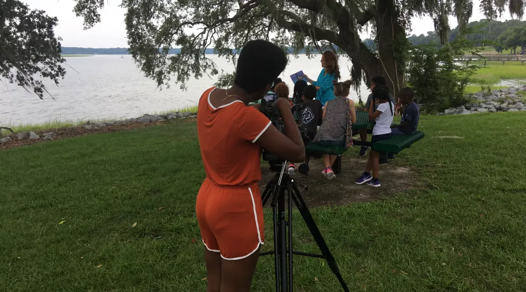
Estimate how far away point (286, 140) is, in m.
1.698
